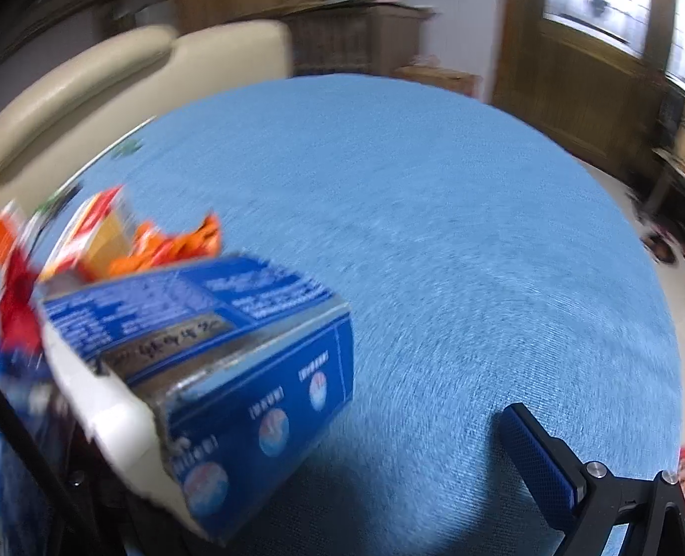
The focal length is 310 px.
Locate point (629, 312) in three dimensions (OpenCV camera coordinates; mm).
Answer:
(182, 15, 130)

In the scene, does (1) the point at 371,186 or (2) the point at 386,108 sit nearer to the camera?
(1) the point at 371,186

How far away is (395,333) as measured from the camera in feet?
0.447

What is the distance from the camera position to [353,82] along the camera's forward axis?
1.528 ft

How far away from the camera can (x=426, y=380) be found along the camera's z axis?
120 mm

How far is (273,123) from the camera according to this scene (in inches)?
13.27

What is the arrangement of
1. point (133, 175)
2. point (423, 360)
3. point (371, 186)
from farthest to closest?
point (133, 175) > point (371, 186) > point (423, 360)

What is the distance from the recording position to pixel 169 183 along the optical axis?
26.5 cm

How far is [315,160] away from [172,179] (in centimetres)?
15.1

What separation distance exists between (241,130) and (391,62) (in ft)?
6.025

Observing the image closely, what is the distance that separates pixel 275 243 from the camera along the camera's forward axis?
183mm

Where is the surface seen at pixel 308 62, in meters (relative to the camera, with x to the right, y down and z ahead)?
(-0.278, -1.550, 1.785)

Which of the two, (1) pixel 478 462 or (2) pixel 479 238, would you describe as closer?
(1) pixel 478 462

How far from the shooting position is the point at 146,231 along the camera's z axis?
170 millimetres

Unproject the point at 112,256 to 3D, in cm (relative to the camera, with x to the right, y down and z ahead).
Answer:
(-14.9, -1.9, 15.7)

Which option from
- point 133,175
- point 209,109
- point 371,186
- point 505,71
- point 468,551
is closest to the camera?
point 468,551

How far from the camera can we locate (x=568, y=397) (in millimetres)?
104

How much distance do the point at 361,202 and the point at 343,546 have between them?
0.195m

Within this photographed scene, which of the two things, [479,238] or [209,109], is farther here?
[209,109]

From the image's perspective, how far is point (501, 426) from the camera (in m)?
0.098

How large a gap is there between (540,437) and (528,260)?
0.396 feet

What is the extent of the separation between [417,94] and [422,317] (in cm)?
41.2

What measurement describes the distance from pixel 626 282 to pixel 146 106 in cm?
82.7
